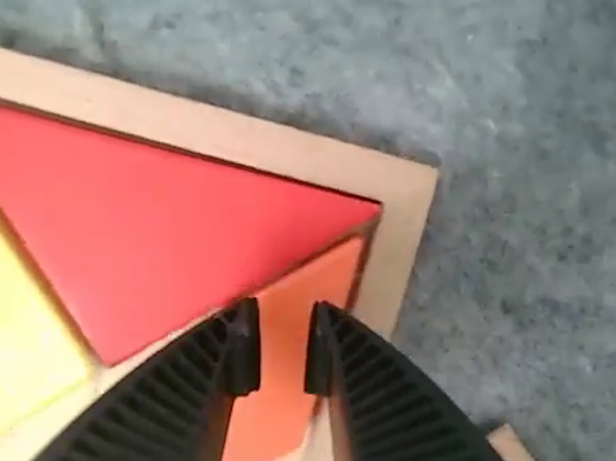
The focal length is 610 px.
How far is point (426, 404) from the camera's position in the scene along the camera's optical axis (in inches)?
3.81

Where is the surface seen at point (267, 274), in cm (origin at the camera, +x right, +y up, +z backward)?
(-0.9, -0.9, -13.0)

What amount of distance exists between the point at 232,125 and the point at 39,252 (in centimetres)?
5.0

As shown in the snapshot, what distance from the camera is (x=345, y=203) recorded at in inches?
5.03

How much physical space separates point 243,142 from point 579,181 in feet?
0.245

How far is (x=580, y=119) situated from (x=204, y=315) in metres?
0.092

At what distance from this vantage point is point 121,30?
13.0cm

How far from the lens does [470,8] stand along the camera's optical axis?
13.1cm

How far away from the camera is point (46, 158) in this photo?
0.415ft

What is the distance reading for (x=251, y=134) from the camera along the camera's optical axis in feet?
0.415

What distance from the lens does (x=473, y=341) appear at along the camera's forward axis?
0.144 m

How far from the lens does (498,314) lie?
0.143 meters

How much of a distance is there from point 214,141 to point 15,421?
0.251 ft

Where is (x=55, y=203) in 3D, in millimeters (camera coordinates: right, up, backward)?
(-54, 6, -128)

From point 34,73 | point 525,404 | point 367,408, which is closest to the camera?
point 367,408

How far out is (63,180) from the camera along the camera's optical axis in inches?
5.01

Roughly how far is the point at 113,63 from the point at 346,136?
5.3cm

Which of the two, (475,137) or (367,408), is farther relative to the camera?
(475,137)

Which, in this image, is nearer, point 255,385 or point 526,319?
point 255,385

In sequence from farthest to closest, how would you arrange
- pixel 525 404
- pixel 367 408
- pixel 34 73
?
pixel 525 404, pixel 34 73, pixel 367 408

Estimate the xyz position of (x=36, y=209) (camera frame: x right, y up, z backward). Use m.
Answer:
(-0.058, 0.004, -0.128)

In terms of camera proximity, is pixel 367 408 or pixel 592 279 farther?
pixel 592 279

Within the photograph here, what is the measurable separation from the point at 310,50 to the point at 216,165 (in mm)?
33
